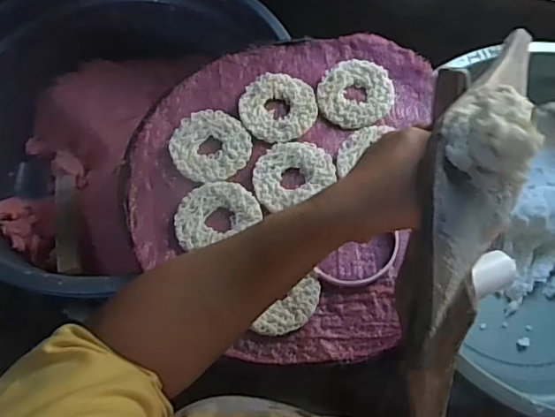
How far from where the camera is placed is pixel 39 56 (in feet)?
2.25

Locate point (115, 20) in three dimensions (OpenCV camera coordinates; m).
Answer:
(-0.214, -0.248, 0.713)

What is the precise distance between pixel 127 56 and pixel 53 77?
0.10 metres

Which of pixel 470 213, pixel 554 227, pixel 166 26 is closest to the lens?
pixel 470 213

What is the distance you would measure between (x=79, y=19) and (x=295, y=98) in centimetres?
32.9

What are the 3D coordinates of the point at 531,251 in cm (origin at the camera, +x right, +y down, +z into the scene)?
(31.0, 5.2, 66.0)

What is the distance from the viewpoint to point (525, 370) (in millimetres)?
629

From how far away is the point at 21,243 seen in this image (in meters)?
0.60

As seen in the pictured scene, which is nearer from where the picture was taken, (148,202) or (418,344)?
(418,344)

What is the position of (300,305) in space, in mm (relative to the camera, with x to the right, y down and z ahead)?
(20, 85, 474)

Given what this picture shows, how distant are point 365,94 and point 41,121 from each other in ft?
1.44

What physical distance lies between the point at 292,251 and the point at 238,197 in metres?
0.18

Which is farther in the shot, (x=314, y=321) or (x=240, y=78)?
(x=240, y=78)

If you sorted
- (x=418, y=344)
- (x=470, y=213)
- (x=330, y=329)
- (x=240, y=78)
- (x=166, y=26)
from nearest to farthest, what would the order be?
1. (x=418, y=344)
2. (x=470, y=213)
3. (x=330, y=329)
4. (x=240, y=78)
5. (x=166, y=26)

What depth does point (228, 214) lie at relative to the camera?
52.0 centimetres

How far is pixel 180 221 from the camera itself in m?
0.51

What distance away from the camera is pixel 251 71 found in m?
0.59

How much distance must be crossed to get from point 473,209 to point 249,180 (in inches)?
10.46

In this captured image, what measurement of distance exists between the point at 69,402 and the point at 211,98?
362 mm

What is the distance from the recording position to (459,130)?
30.0 cm

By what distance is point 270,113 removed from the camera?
0.56 meters

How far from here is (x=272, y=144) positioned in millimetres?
544

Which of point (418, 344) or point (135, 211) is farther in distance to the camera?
point (135, 211)
